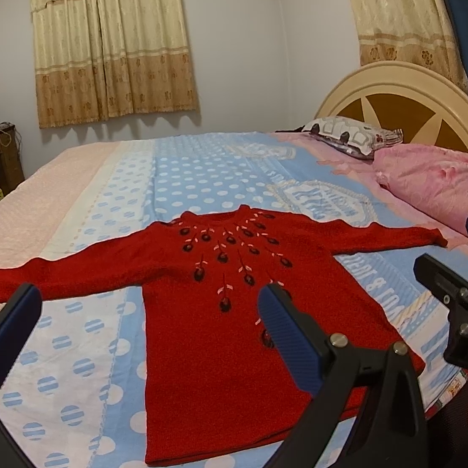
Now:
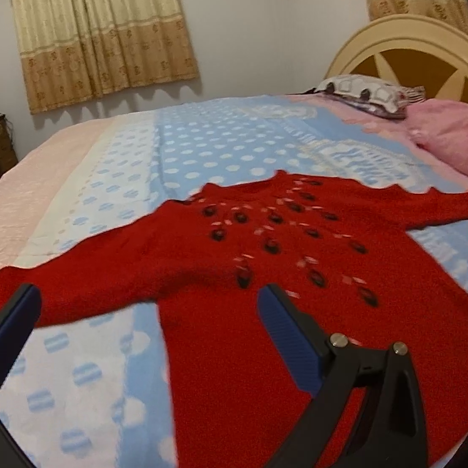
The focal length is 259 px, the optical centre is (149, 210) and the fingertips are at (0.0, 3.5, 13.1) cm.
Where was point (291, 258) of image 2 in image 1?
[235, 266]
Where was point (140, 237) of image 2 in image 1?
[133, 246]
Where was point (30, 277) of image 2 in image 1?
[52, 267]
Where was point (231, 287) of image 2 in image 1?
[190, 280]
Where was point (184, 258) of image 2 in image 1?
[162, 260]
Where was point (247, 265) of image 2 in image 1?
[202, 267]
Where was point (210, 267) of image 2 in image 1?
[178, 267]
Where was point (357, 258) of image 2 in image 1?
[283, 270]
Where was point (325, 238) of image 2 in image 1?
[263, 255]
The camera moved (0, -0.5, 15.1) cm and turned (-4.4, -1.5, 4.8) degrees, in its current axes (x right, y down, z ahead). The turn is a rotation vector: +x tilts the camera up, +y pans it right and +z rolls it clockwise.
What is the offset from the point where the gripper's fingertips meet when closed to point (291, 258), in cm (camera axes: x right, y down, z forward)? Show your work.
Same point in image 1: (235, 266)
Lens distortion: too large to triangulate
Depth by eye ~ 24.7 cm
Right of the camera ~ 15.4 cm
Down from the camera ~ 5.2 cm
From the fingertips = (right, down, depth) - fingertips = (15.4, 5.2, 24.7) - (0.0, 3.5, 13.1) = (15.4, 1.7, 11.6) cm
Would the fingertips close on that exact spot? no
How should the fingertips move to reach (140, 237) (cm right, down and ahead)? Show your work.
Same point in image 1: (133, 246)
Lens distortion: too large to triangulate
Depth by eye ~ 34.5 cm
Right of the camera = (x - centre x) * depth / focal length = (140 - 149) * 34.5 / 259 = -1.2 cm
Down from the camera = (y - centre y) * depth / focal length = (237 - 210) * 34.5 / 259 = 3.6 cm
From the fingertips = (right, down, depth) - fingertips = (-1.2, 3.6, 34.5) - (0.0, 3.5, 13.1) = (-1.2, 0.1, 21.4) cm
Would the fingertips close on that exact spot? no
